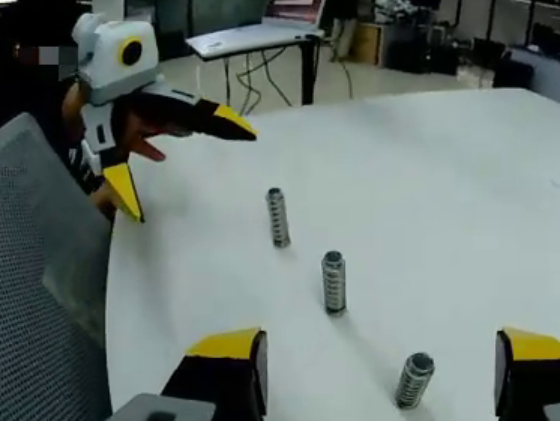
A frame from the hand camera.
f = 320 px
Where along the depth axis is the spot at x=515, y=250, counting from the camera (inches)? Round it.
About 10 in.
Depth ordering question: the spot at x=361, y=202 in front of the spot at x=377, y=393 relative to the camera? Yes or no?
No.
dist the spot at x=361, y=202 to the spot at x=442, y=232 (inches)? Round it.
About 4 in.
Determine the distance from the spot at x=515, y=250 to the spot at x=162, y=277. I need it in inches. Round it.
About 13 in.
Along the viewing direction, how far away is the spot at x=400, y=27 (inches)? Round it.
About 155 in.
